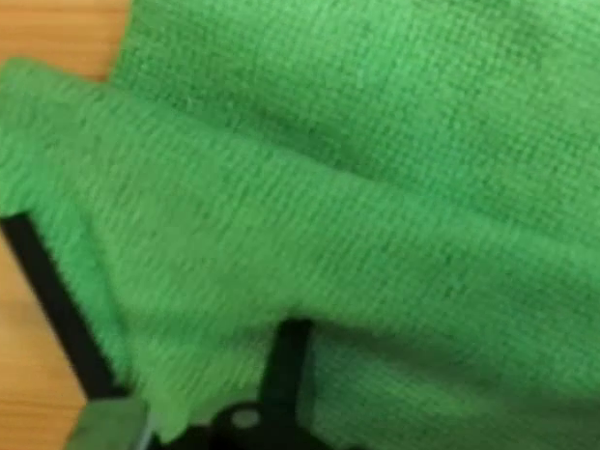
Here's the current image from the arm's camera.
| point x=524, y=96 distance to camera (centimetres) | 13.9 |
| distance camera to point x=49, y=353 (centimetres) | 17.3 |
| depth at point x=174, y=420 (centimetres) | 16.2 |
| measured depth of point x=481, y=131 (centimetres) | 14.2 |
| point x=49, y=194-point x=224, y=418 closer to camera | point x=224, y=418 |
